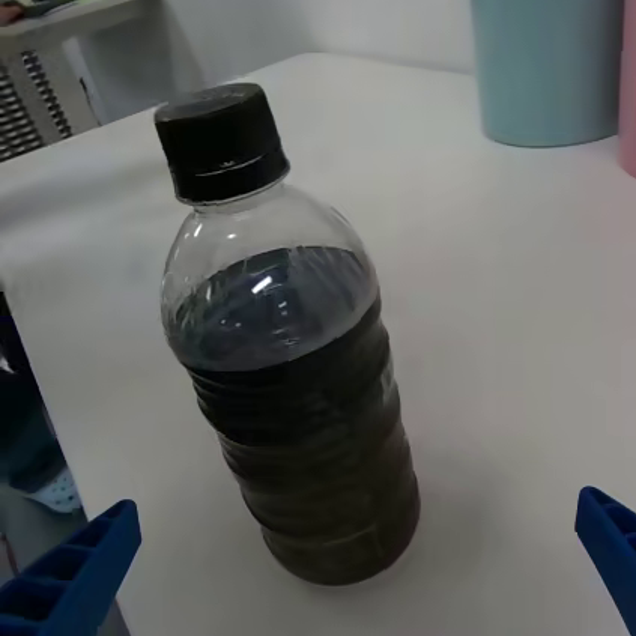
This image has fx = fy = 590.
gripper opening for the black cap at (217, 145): 30 mm
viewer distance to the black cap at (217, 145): 152 mm
